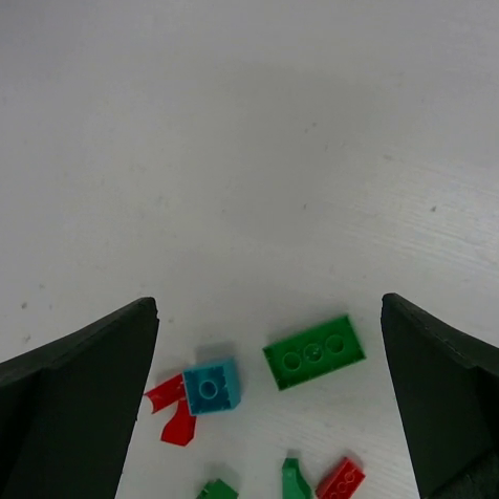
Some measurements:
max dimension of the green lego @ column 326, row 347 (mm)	63
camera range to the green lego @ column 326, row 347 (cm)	28
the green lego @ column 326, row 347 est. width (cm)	3
